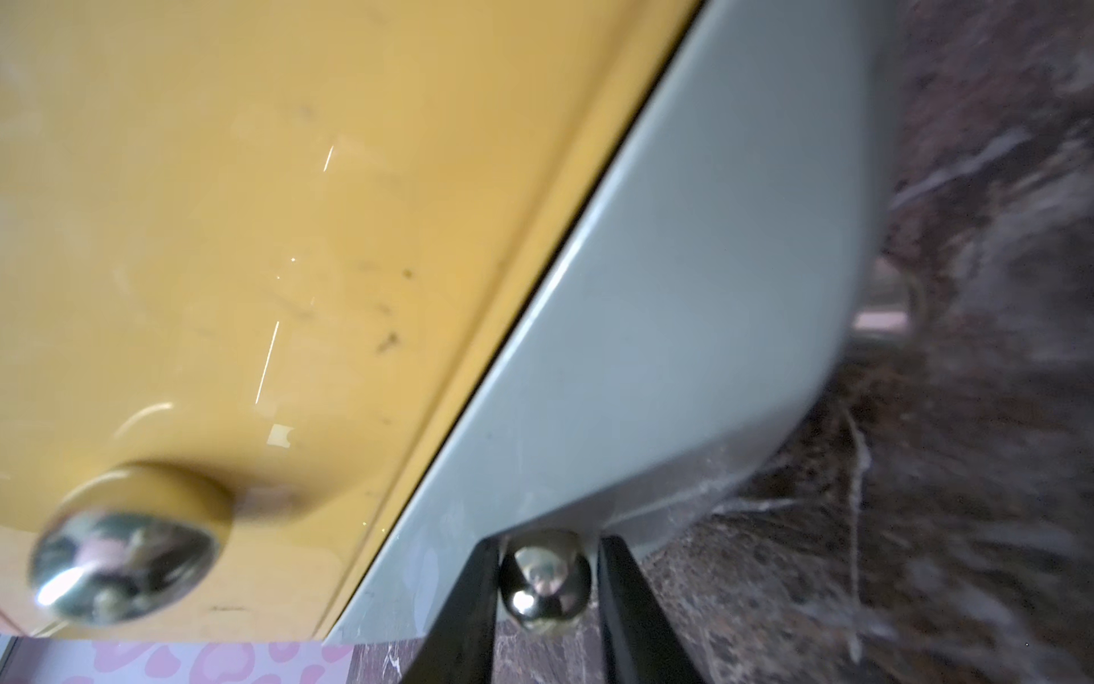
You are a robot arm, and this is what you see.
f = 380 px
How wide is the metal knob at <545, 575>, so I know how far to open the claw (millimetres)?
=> 20
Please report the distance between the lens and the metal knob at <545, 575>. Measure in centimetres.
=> 8.1
